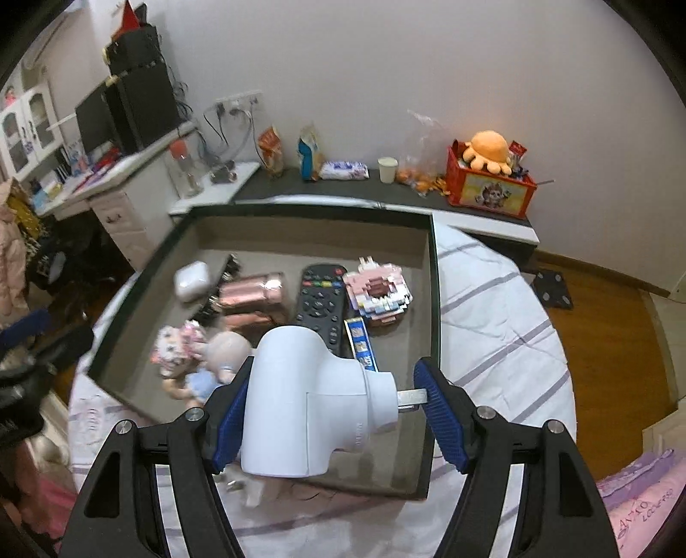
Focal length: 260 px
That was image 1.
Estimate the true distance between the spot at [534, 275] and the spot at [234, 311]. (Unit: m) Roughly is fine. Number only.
1.07
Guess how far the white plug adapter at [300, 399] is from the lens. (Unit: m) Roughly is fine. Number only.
0.08
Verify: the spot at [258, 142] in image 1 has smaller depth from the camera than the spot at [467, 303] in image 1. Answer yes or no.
No.
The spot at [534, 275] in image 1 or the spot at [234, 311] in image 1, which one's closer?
spot at [234, 311] in image 1
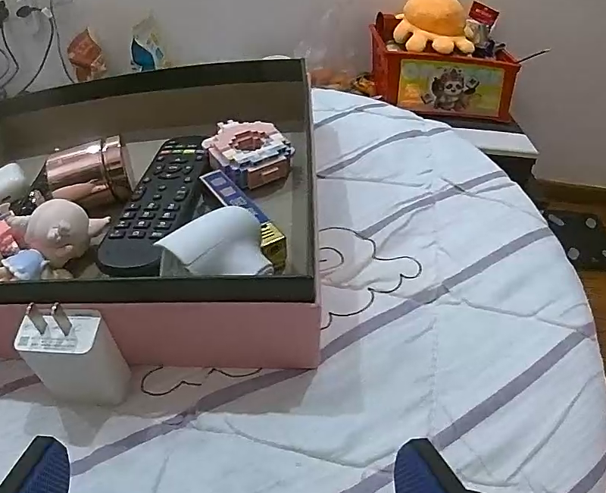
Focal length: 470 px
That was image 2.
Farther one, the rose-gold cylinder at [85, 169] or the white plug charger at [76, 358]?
rose-gold cylinder
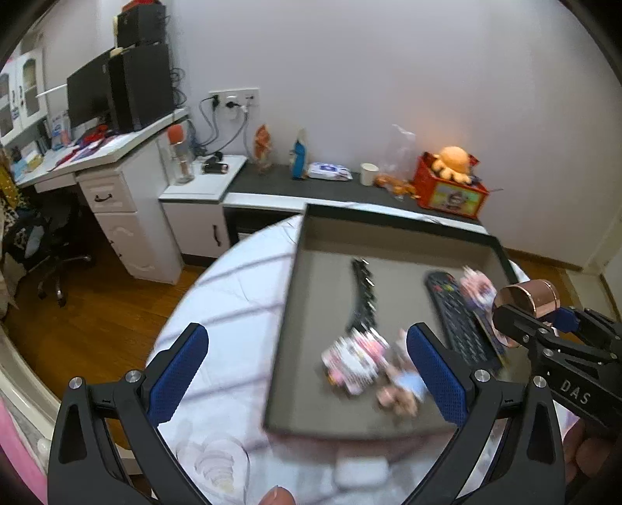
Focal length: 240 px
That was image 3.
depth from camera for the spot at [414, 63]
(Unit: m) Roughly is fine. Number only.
0.68
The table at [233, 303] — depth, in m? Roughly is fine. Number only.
0.24
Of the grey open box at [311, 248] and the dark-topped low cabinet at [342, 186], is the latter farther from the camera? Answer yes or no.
Yes.
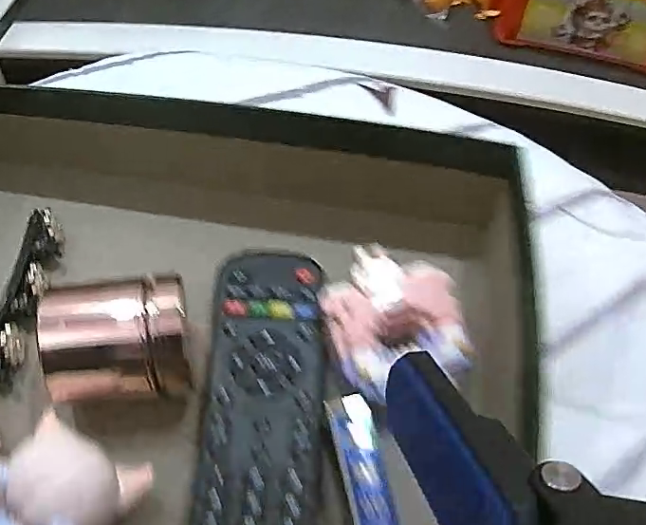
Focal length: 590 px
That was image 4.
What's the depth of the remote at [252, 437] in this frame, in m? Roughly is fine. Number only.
0.20
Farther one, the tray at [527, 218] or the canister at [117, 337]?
tray
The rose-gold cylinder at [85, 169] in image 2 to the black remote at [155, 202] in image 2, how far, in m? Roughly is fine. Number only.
0.05
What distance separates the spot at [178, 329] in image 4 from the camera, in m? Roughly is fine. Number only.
0.19
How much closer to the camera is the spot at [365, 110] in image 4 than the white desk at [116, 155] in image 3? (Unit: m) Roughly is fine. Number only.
0.24
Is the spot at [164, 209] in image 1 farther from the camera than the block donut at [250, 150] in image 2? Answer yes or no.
Yes.
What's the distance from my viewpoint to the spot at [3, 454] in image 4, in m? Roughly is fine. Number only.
0.20
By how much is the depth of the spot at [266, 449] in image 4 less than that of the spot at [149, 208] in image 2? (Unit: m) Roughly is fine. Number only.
0.07
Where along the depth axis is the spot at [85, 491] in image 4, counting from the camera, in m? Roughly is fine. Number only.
0.16
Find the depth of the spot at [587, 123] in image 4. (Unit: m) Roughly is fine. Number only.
0.85
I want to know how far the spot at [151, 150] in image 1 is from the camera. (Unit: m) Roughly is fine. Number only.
0.73
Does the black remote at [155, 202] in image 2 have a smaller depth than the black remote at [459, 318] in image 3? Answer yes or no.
No.
